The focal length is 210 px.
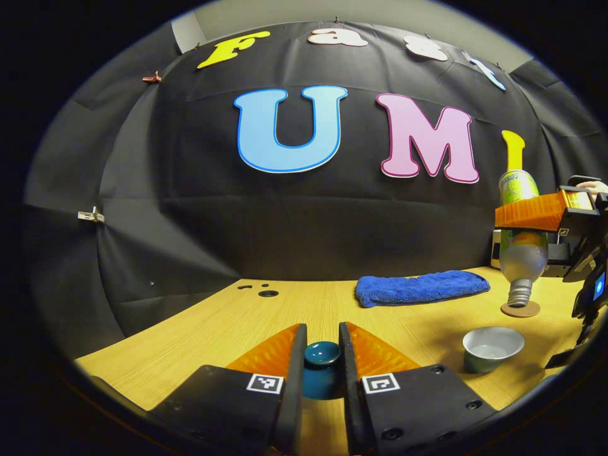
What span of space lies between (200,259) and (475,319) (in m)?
0.748

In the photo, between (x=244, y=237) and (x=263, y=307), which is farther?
(x=244, y=237)

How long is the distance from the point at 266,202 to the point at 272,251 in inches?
6.46

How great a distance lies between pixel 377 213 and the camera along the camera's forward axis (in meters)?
0.556

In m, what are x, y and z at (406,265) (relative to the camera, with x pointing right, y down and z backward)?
(0.331, 0.139, -0.588)

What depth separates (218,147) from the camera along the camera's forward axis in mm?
519

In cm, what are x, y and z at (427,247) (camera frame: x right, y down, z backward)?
(40.2, 7.3, -56.9)

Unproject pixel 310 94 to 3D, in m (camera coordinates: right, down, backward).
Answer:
(0.009, -0.454, -0.481)

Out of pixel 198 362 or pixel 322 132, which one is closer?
pixel 198 362

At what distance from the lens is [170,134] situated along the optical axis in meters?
0.513

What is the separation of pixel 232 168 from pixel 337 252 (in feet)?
1.379

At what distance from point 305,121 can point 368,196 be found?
304mm

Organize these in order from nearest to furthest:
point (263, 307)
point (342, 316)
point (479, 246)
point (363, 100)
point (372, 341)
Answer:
point (372, 341)
point (342, 316)
point (263, 307)
point (363, 100)
point (479, 246)

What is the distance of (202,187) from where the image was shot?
0.550m

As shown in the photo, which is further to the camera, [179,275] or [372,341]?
[179,275]

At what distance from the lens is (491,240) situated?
541mm

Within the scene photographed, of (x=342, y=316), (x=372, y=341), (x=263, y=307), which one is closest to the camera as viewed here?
(x=372, y=341)

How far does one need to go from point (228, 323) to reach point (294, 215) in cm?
36.6

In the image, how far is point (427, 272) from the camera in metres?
0.589

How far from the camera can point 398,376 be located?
2.20 inches

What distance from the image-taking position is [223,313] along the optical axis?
37.5cm

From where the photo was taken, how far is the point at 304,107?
0.494 meters

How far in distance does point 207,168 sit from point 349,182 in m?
0.420
